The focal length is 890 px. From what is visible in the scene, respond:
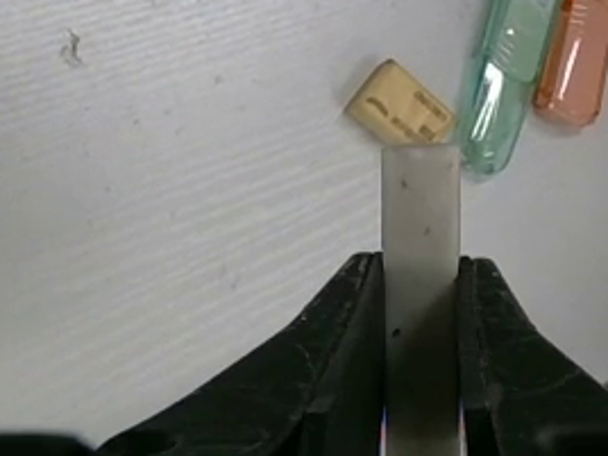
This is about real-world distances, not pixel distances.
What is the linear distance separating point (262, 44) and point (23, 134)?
3.15 inches

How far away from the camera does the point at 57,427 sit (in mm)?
281

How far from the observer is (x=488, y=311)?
0.112 m

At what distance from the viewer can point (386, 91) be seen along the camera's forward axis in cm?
30.2

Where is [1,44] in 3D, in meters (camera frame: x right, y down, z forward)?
(-0.090, -0.056, 0.281)

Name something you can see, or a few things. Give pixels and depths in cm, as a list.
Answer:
- thin pale strip (420,200): 13.5 cm

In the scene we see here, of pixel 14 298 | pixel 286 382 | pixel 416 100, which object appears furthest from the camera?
pixel 416 100

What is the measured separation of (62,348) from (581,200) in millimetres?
192

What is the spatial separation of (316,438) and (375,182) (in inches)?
9.31

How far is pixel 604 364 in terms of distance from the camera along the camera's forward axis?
33.4 centimetres

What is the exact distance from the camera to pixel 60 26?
28.6 cm

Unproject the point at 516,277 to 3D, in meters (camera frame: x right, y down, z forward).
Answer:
(0.079, 0.019, 0.326)

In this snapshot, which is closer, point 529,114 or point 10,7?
point 10,7

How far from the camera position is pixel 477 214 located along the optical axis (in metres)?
0.322

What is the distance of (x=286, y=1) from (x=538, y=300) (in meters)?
0.143

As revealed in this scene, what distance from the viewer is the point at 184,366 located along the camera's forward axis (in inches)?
11.47

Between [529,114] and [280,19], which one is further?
[529,114]

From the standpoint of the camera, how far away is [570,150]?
335 mm
